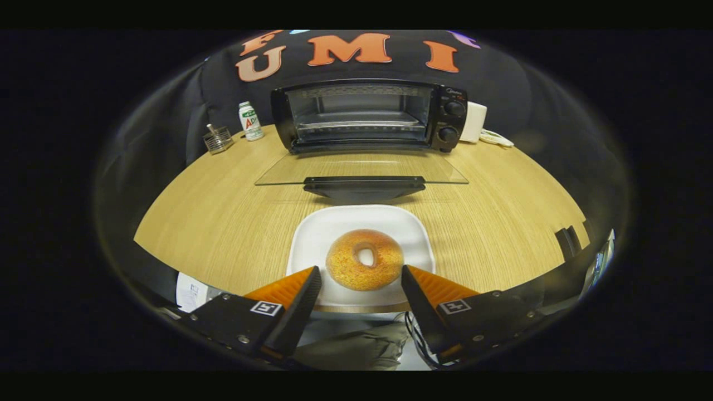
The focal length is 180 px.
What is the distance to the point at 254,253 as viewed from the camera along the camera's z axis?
17.8 centimetres

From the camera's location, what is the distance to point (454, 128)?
28.4 cm

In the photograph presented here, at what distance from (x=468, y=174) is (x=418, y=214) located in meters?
0.169

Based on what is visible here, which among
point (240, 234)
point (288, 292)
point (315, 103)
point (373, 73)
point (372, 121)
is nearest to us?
point (288, 292)

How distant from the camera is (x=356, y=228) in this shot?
7.73 inches

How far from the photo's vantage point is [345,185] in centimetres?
21.0

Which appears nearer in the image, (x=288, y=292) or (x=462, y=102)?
(x=288, y=292)

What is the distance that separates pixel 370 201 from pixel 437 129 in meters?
0.218

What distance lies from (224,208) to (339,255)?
0.755 feet

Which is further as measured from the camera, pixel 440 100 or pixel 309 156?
pixel 309 156

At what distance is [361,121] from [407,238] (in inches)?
10.56

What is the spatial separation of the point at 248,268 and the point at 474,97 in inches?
45.05

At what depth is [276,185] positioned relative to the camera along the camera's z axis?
0.901ft

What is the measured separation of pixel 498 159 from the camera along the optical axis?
0.357m

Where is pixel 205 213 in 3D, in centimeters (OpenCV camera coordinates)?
(-27.2, 1.1, 23.0)

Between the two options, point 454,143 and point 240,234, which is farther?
point 454,143

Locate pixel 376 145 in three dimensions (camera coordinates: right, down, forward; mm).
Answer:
(30, -139, 333)

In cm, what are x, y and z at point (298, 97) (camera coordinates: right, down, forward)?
(-12.3, -25.2, 28.1)

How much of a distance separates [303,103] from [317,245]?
1.220ft

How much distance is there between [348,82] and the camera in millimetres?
242

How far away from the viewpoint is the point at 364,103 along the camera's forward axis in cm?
43.0

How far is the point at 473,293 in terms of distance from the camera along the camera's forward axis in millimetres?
84

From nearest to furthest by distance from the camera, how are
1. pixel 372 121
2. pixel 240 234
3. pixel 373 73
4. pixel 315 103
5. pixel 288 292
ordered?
pixel 288 292 < pixel 240 234 < pixel 372 121 < pixel 315 103 < pixel 373 73
